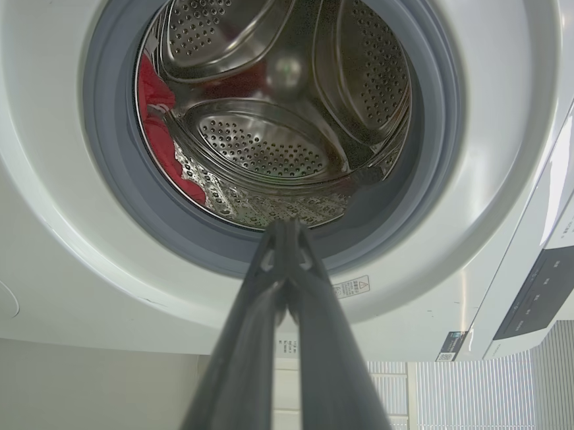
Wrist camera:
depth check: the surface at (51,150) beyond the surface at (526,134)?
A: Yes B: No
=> A
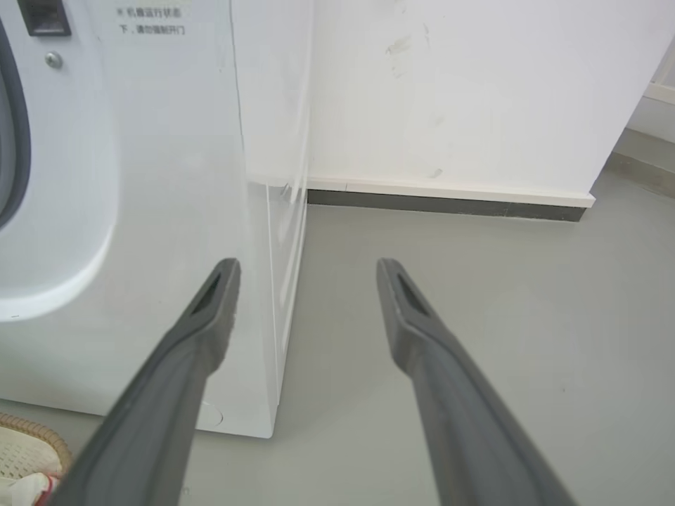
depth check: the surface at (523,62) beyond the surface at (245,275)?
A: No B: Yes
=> B
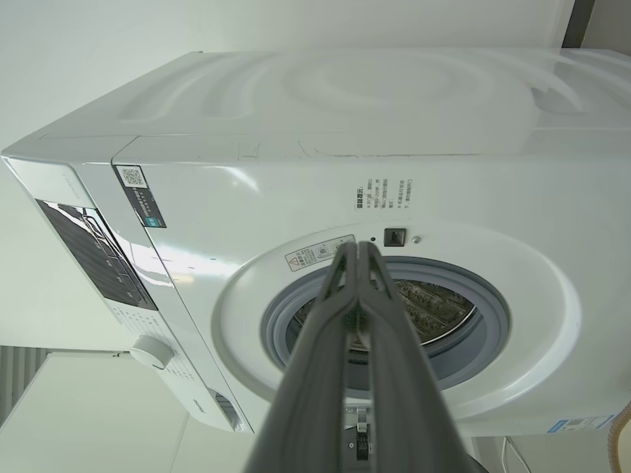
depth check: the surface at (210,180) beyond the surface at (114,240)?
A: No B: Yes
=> A
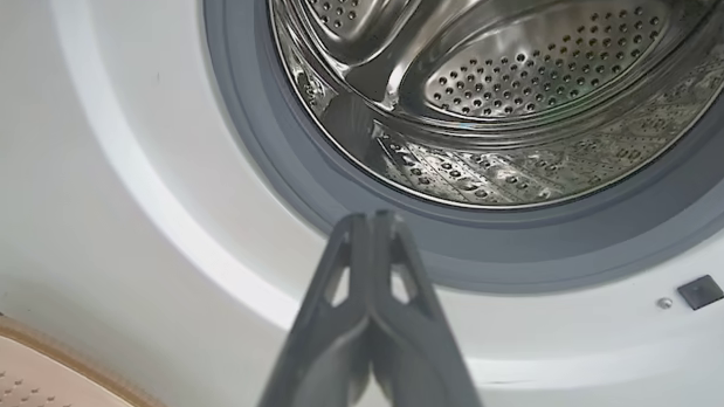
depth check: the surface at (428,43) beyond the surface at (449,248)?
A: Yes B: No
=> A
